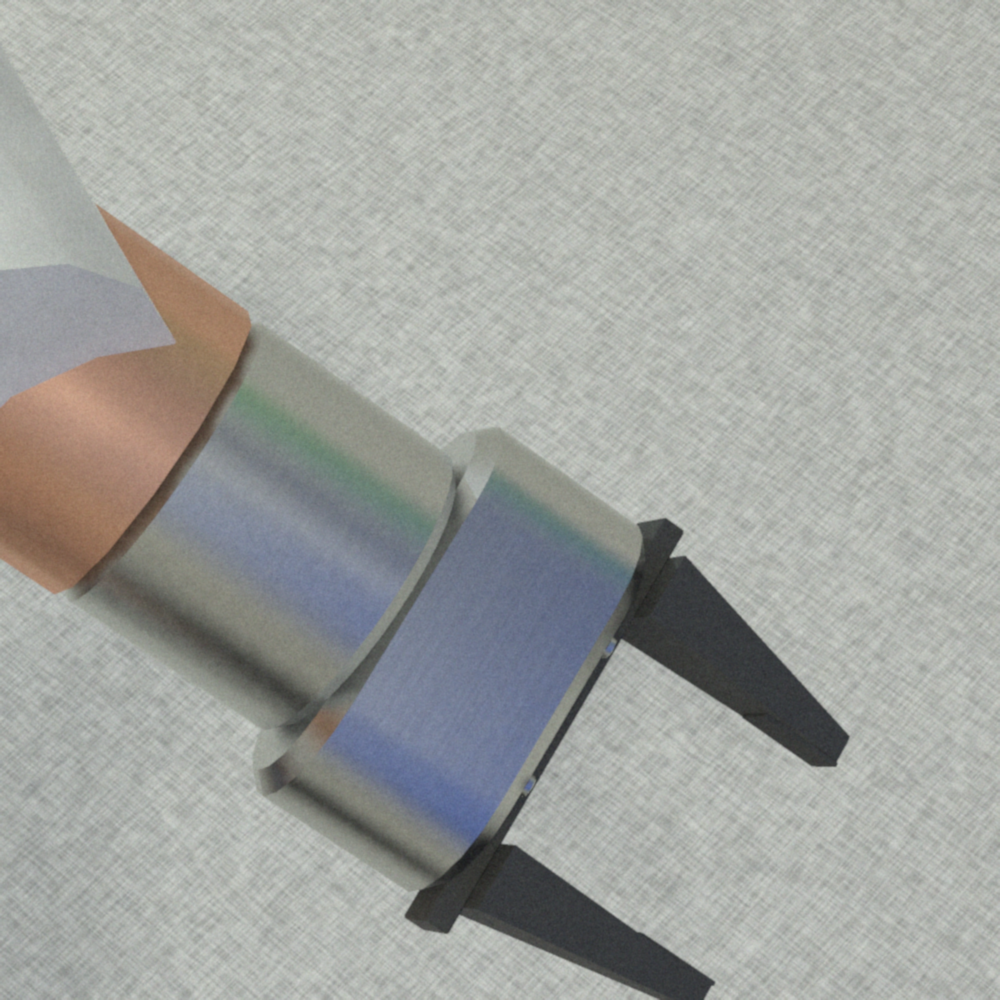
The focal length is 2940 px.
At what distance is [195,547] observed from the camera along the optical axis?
0.575 meters

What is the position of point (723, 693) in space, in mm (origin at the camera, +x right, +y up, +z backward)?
(49, -43, -647)

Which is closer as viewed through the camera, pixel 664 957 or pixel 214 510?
pixel 214 510

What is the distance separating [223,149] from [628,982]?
3.750ft

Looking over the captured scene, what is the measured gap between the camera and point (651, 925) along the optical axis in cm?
144.4

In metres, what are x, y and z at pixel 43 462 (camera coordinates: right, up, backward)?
(-0.088, 0.007, -0.568)

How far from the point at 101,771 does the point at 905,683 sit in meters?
0.414

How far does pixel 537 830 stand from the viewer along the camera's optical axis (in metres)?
1.473

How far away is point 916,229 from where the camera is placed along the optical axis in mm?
1677

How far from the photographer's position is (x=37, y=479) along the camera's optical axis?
0.569 meters

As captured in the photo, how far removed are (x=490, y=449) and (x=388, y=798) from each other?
76 millimetres

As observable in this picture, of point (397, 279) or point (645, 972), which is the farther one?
point (397, 279)

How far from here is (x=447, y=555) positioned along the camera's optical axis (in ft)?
1.969

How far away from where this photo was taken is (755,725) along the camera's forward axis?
65.1 cm

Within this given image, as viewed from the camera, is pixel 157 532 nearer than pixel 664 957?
Yes

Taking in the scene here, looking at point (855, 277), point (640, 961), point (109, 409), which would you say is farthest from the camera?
point (855, 277)

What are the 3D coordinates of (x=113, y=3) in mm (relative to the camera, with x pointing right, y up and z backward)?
(-233, 300, -1777)

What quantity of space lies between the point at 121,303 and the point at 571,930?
0.165 metres

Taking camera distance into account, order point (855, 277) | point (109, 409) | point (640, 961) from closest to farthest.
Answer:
1. point (109, 409)
2. point (640, 961)
3. point (855, 277)

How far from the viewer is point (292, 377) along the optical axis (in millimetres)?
589

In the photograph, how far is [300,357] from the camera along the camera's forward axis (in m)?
0.598

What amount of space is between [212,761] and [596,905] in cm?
89.5

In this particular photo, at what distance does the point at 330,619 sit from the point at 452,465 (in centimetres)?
4.7
